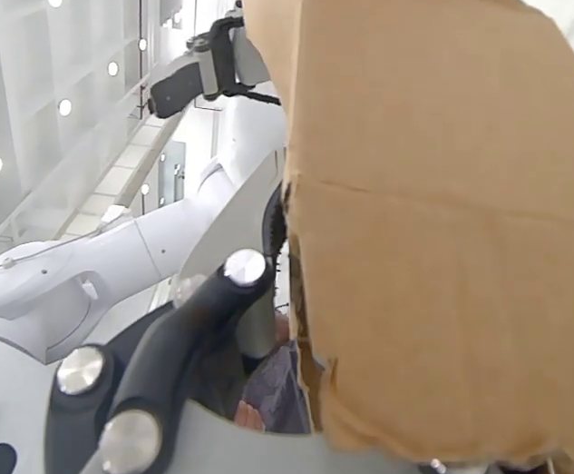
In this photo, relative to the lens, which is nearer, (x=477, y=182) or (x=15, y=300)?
(x=477, y=182)

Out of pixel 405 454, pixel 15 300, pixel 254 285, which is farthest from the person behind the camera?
pixel 15 300

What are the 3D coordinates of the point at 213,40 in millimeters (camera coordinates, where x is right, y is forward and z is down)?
(-46, 238, -114)

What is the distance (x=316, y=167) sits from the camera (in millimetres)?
76

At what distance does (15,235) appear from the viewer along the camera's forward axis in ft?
17.669

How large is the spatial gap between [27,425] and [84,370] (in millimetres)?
374

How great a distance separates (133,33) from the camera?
6767 mm

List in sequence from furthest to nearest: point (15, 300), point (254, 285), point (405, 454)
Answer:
point (15, 300) → point (254, 285) → point (405, 454)

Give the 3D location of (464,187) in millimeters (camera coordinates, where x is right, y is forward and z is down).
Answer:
(34, 82, -9)

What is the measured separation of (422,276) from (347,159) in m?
0.024

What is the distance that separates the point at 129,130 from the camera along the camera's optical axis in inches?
267.94

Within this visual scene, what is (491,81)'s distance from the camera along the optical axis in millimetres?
93

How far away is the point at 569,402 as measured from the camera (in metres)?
0.069

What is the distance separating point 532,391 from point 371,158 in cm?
4.6

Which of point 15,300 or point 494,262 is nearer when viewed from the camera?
point 494,262

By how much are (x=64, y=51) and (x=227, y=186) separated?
6.353 meters

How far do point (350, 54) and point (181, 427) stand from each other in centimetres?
7.6

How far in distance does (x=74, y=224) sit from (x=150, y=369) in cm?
666.5

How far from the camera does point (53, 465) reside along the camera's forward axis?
70mm

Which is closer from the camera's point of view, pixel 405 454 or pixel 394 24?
pixel 405 454

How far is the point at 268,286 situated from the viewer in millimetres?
86

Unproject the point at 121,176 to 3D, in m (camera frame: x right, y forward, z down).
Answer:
(-2.486, 6.399, -0.895)

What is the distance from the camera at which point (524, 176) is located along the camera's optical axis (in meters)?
0.085
